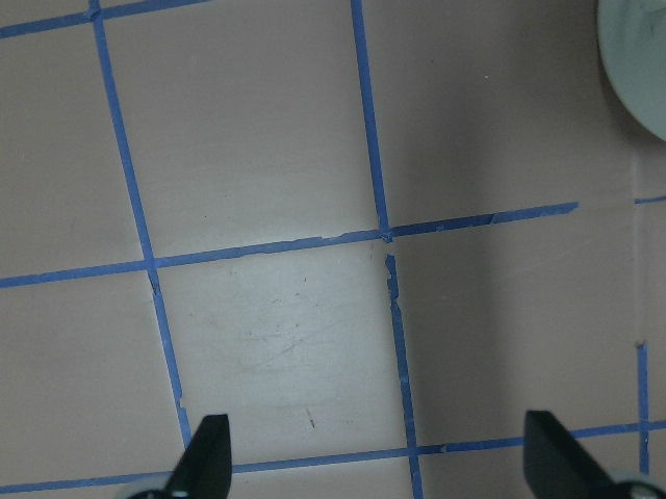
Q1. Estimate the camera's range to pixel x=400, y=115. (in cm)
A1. Roughly 44.9 centimeters.

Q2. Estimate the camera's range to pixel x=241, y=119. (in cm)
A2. Roughly 45.5 centimeters.

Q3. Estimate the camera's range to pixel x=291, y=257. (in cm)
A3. Roughly 47.9 centimeters.

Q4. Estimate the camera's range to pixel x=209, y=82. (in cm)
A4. Roughly 45.0 centimeters.

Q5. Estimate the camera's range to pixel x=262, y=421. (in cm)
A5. Roughly 51.5 centimeters.

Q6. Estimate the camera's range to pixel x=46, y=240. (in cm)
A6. Roughly 48.7 centimeters.

